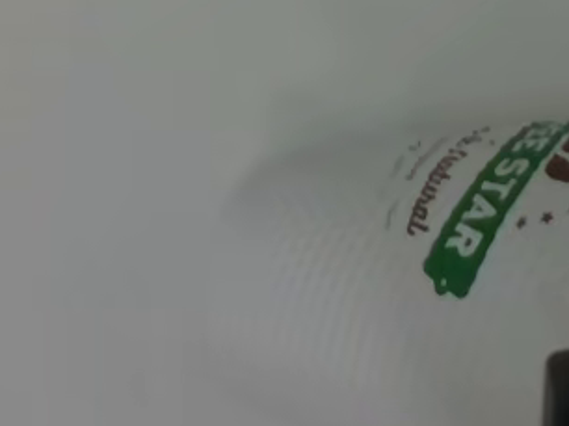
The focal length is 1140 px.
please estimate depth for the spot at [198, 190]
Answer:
31.1 cm
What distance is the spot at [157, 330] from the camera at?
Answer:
31.8 cm
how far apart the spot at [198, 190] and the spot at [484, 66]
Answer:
8.8 cm
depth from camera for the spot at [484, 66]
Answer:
26.8 cm
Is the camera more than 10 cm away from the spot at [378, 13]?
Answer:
yes
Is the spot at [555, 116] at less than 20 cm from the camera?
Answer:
no
